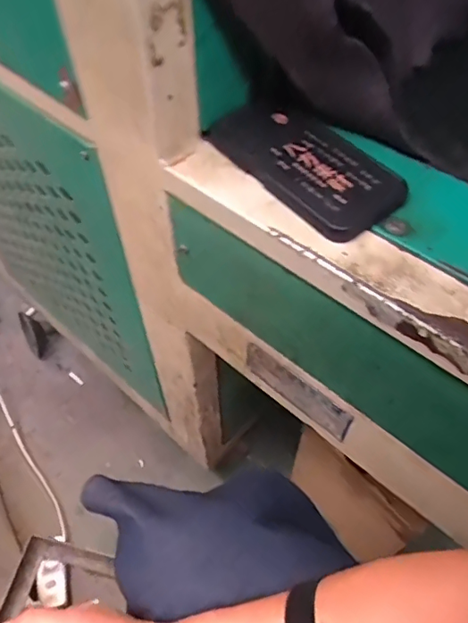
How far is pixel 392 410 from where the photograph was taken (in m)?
0.414

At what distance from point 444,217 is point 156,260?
30.0 cm

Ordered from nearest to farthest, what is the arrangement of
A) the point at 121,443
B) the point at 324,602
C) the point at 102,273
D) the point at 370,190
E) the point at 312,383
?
1. the point at 324,602
2. the point at 370,190
3. the point at 312,383
4. the point at 102,273
5. the point at 121,443

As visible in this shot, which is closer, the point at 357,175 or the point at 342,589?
the point at 342,589

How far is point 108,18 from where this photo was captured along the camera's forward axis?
1.148 feet

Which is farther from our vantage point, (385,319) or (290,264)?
(290,264)

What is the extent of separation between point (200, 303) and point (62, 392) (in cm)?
89.0

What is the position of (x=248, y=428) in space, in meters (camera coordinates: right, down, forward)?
(0.034, 0.270, 1.147)

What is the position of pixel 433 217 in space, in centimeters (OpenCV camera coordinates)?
(14.9, -7.0, 37.1)

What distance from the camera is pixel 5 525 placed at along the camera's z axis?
106.1cm

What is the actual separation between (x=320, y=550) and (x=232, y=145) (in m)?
0.341

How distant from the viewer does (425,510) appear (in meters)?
0.472

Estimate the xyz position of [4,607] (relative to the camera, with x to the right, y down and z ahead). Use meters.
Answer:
(-0.352, 0.455, 0.768)

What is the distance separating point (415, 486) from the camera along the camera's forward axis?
452mm

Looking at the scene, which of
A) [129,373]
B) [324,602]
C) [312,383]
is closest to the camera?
[324,602]

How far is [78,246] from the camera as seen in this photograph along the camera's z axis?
72.2cm

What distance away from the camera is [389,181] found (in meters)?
0.378

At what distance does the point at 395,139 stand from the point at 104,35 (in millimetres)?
234

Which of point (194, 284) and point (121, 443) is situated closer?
point (194, 284)

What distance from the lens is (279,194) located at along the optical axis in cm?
38.6

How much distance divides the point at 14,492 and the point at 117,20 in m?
1.083

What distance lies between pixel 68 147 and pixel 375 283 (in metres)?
0.363

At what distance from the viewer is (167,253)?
52.1 centimetres
